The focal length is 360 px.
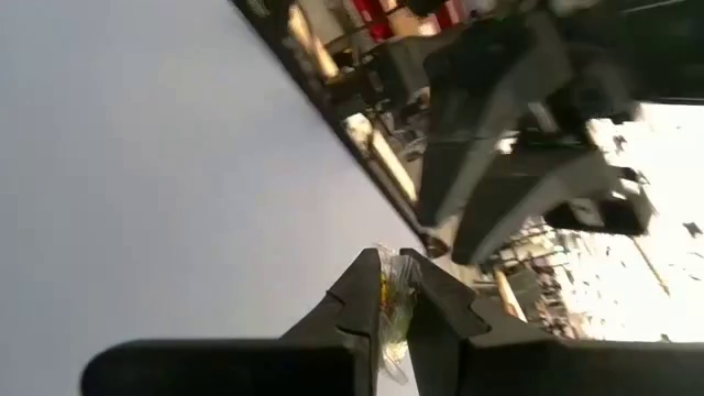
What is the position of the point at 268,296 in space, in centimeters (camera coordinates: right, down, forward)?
(-7.1, 8.0, 29.3)

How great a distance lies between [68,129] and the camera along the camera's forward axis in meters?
0.194

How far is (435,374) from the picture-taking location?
0.070 metres

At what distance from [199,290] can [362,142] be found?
1.277ft

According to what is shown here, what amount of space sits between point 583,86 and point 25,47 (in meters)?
0.275

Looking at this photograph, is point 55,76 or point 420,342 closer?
point 420,342

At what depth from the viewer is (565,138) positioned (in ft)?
0.538

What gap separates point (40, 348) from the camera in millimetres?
153

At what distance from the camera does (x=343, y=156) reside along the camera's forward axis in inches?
21.16

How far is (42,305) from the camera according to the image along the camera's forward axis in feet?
0.521

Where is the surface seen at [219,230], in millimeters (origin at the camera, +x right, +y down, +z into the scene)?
(-102, 23, 269)

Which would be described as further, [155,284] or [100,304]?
[155,284]

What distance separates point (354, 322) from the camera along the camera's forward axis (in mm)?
62

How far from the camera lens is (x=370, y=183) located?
1.972ft

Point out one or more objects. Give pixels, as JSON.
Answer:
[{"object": "green clear-wrapped candy", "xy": [389, 314]}]

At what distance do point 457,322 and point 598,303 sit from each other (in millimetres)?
3927

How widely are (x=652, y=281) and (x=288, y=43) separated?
3.834 meters
